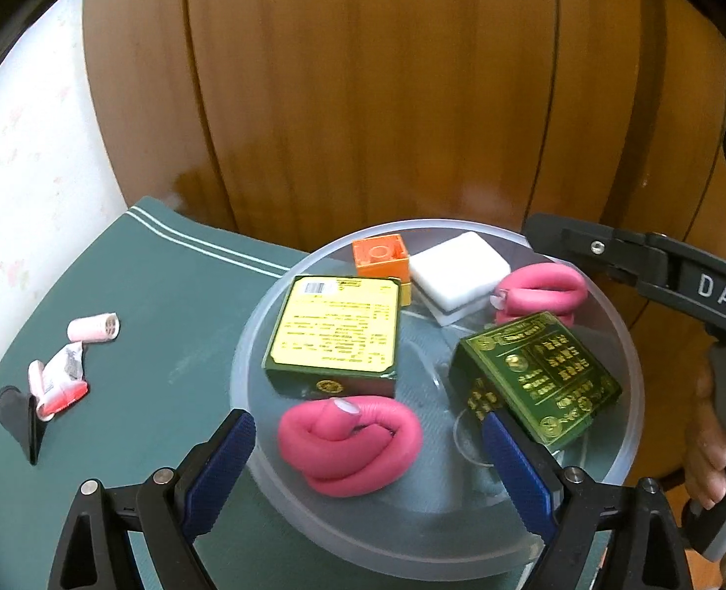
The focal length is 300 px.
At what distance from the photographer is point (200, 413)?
0.156 m

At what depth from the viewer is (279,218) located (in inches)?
12.00

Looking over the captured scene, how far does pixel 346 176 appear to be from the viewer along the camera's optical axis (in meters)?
0.232

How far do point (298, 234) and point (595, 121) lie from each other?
27.6 centimetres

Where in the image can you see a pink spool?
(95, 327)

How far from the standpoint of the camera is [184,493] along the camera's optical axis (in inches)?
2.21

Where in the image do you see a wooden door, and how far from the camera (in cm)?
(369, 103), 18.1 cm

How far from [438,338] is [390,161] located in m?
0.130

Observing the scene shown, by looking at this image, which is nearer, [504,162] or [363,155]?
[504,162]

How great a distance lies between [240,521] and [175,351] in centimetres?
12.9

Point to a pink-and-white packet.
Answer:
[61,379]

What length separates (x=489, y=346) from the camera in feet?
0.405

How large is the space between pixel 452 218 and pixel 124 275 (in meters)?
0.323

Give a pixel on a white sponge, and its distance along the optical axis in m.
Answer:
(460,271), 0.165 m

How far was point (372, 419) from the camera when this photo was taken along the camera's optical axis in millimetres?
113

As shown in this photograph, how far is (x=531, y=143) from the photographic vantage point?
14.9cm

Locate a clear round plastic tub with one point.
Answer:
(631, 374)

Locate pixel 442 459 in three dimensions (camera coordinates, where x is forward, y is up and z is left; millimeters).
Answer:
(125, -76, -37)

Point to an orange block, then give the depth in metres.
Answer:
(381, 263), 0.158 metres

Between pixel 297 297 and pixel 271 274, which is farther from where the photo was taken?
pixel 271 274

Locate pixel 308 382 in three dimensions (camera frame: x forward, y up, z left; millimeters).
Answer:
(122, -36, 23)

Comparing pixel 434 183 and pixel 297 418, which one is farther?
pixel 434 183

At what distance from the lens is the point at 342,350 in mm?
123
